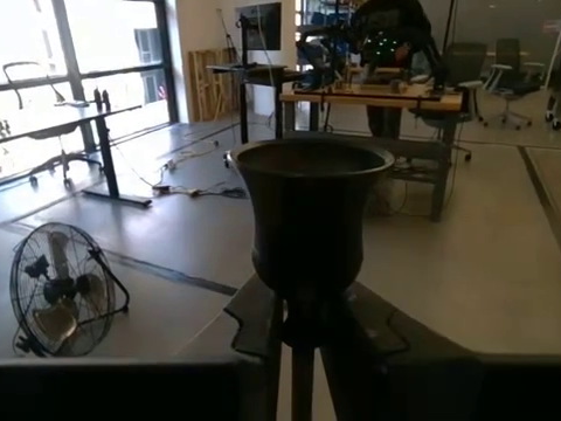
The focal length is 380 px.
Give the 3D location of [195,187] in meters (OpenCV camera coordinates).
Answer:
(-0.760, -0.204, 3.356)

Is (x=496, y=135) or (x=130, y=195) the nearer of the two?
(x=130, y=195)

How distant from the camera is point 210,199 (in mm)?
3178

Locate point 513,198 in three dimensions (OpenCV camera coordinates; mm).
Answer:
(1924, -101, 3179)

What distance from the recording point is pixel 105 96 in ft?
8.99

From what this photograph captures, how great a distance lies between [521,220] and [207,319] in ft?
7.84

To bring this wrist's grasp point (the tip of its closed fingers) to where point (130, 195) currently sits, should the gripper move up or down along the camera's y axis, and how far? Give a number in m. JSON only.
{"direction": "up", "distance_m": 0.144}

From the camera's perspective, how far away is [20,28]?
133.43 inches

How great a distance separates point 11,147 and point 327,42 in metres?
2.98

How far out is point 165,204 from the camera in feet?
10.13

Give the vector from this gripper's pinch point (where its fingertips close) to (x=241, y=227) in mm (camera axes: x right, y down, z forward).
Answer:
(-293, 104, 2620)

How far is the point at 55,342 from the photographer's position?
138.5 cm

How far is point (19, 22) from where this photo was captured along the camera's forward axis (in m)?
3.37

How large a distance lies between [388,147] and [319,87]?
2.454 feet

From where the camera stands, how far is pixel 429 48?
2.90 metres

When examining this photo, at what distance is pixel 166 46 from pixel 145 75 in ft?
1.93

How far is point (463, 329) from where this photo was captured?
1.83 m

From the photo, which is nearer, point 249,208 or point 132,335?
point 132,335

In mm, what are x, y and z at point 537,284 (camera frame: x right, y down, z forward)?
(1427, 414, 2143)

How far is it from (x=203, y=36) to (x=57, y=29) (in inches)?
86.43

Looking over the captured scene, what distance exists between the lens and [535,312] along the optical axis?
6.352ft

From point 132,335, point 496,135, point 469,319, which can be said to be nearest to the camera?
point 132,335

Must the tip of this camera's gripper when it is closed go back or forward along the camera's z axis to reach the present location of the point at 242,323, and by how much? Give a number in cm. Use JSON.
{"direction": "back", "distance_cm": 4.1}

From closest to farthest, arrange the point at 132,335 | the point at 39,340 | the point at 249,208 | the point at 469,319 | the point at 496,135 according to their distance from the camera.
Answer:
the point at 39,340, the point at 132,335, the point at 469,319, the point at 249,208, the point at 496,135

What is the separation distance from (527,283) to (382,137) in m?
1.33

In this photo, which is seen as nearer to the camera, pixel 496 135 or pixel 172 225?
pixel 172 225

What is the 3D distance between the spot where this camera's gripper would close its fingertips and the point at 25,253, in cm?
162.9
